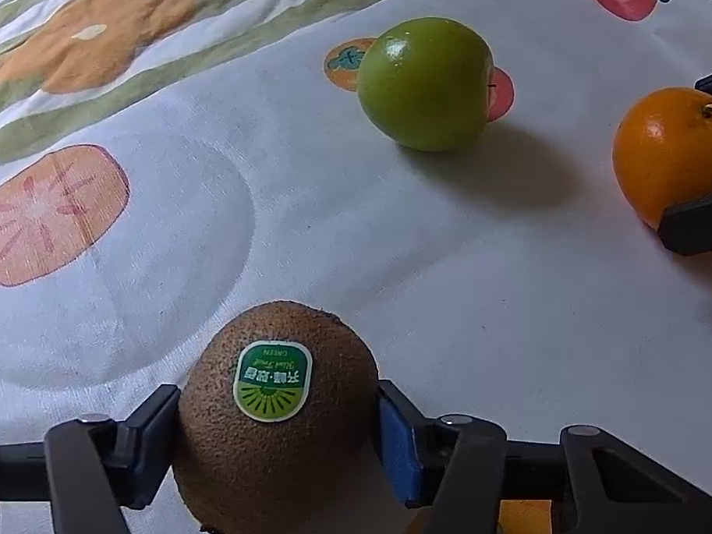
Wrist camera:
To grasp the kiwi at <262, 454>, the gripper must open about 4.3 centimetres.
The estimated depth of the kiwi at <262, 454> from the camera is 12.2 centimetres.
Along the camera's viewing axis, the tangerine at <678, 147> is 15.8 centimetres out.
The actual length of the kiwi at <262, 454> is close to 6.2 centimetres.
